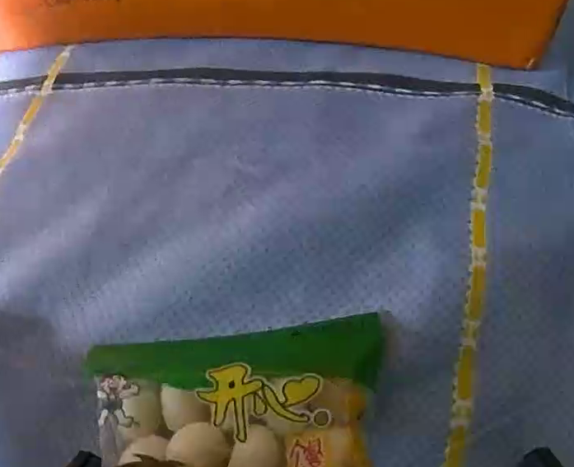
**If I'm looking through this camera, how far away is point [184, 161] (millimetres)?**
148mm

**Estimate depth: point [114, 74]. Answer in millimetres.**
167mm

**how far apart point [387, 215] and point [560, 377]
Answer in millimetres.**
62mm

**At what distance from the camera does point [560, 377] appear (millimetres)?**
109mm

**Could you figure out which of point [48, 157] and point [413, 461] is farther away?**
point [48, 157]

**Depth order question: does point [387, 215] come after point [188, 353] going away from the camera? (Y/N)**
Y

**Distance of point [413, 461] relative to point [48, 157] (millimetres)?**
145mm

